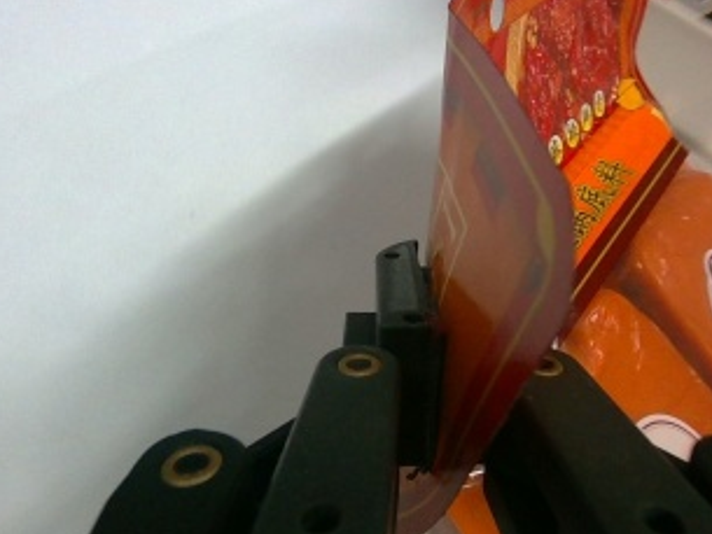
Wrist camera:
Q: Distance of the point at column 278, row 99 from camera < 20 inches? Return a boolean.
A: True
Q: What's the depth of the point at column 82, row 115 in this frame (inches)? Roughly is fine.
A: I'd say 8 inches.
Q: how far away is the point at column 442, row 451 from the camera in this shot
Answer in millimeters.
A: Depth: 82 millimeters.
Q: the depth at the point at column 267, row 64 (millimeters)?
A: 227 millimeters, roughly.
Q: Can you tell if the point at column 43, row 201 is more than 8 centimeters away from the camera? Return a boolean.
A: True
